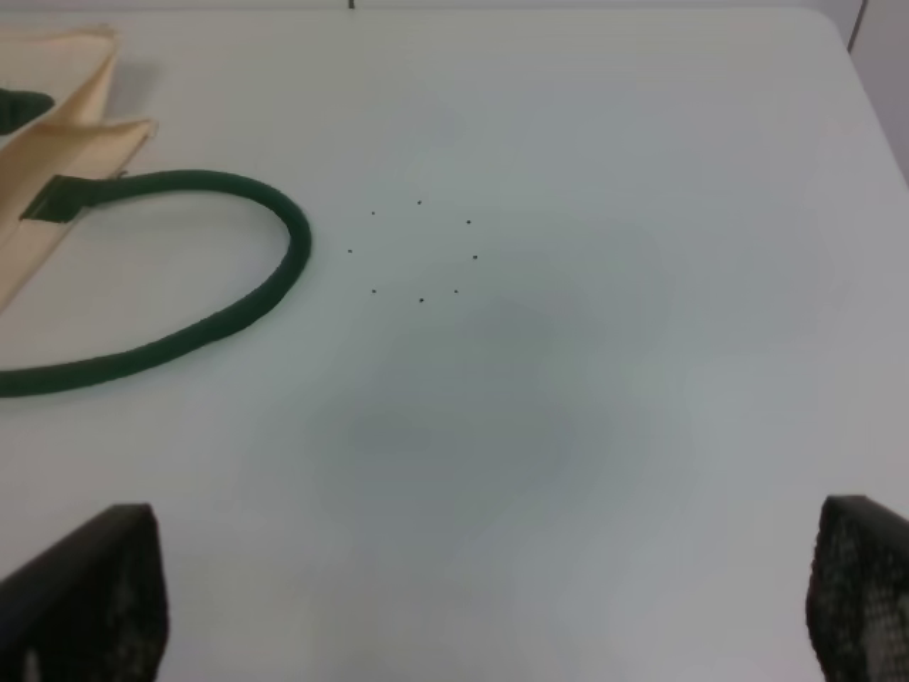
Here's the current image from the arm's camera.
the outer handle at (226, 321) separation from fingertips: 38.0 centimeters
